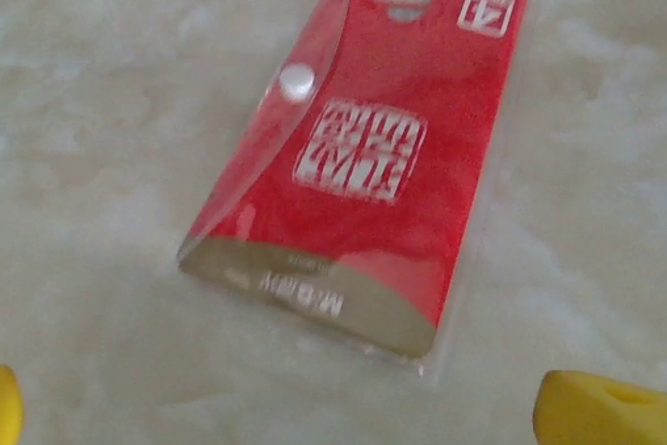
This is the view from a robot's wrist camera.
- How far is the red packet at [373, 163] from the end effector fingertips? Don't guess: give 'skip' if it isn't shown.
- about 93 mm
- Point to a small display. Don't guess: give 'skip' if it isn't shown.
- skip
